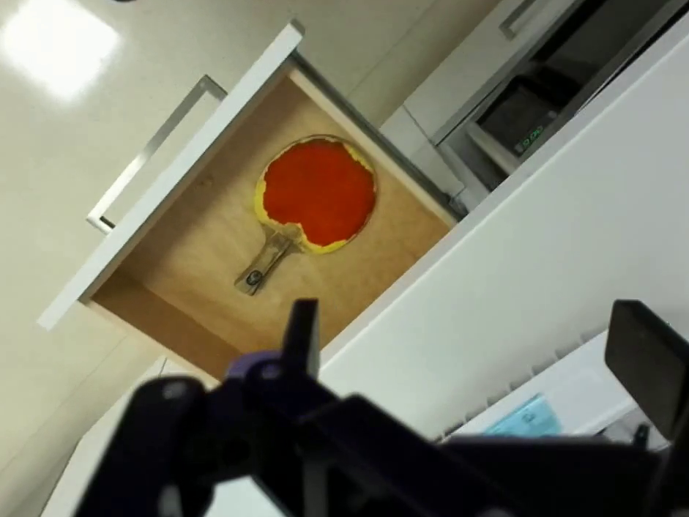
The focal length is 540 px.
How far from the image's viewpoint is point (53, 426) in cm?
178.6

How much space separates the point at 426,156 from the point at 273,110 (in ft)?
1.474

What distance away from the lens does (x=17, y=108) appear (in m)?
1.279

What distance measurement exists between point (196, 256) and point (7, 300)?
3.536 ft

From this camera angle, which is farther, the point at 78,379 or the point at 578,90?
the point at 78,379

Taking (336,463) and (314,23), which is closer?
(336,463)

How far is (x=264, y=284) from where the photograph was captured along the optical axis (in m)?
0.775

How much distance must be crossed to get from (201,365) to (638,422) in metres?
0.617

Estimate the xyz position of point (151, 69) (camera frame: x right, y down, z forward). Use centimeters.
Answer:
(-44.0, -43.4, 124.7)

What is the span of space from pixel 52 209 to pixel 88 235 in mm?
106

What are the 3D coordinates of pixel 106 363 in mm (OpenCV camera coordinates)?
(-729, 323, 1674)

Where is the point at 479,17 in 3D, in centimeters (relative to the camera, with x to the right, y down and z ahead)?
(31.8, -56.7, 125.7)

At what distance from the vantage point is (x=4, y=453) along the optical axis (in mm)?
1816

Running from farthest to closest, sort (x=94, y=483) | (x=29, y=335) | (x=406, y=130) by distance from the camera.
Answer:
(x=29, y=335) > (x=406, y=130) > (x=94, y=483)

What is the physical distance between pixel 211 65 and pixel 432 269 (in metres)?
0.879

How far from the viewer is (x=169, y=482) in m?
0.085

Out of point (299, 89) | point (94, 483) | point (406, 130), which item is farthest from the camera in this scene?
point (406, 130)

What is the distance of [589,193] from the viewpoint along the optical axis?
1.921ft

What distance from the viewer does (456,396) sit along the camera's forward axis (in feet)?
2.343

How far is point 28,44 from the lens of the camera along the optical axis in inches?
47.80

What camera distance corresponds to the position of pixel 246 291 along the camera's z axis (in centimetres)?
77.7

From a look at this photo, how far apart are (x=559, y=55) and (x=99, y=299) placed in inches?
30.56
